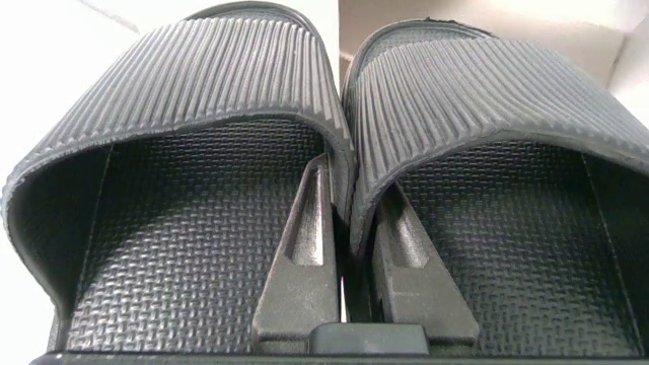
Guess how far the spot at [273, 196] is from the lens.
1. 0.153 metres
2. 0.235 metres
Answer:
1
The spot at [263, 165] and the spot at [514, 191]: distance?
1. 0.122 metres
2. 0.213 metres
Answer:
1
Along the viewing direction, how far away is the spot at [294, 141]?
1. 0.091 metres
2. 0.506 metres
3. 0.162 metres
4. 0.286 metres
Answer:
3
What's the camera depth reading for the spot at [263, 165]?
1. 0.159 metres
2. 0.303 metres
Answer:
1
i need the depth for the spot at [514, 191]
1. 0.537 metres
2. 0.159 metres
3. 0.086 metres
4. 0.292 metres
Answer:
2
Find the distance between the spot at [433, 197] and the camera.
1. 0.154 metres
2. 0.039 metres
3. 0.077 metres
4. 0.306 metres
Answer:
1
